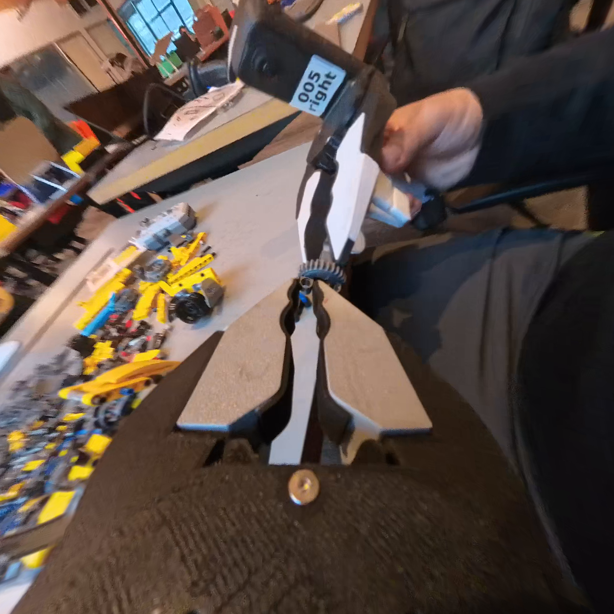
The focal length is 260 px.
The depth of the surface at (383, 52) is 78.0 centimeters.
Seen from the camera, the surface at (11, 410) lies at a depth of 34.4 centimeters.
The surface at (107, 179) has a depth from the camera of 69.0 centimeters.
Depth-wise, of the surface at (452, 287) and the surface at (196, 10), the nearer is the surface at (452, 287).
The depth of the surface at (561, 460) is 15.2 centimeters.
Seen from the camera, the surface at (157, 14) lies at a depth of 474.3 centimeters.
